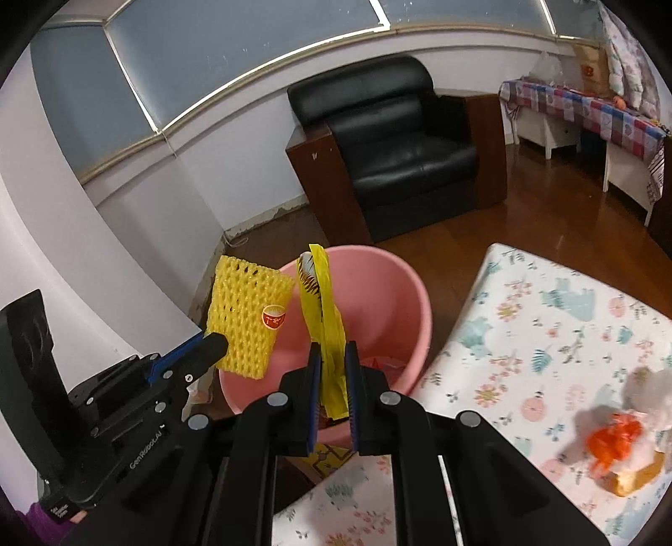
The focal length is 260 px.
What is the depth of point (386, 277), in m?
0.281
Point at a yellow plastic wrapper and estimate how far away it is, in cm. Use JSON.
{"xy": [320, 313], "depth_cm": 12.9}
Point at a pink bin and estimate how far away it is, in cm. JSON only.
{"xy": [381, 298], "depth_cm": 31.4}
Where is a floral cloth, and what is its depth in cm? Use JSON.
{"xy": [544, 347], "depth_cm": 16.8}
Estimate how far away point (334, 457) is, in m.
0.350
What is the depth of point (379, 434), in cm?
6.4
